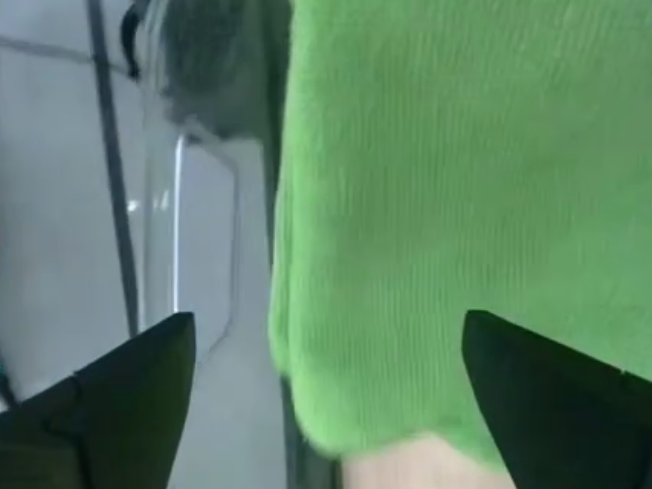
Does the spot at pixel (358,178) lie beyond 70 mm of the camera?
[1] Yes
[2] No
[1] Yes
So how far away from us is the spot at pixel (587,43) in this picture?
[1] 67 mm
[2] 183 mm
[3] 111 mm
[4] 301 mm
[3] 111 mm
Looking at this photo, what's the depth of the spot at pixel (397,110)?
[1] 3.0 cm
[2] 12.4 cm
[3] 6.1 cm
[2] 12.4 cm
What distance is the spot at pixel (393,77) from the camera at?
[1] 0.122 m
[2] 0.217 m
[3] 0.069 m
[1] 0.122 m
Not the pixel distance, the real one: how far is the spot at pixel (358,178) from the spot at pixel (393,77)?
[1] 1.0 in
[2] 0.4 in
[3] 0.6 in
[1] 1.0 in
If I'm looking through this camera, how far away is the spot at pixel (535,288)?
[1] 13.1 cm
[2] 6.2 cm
[1] 13.1 cm
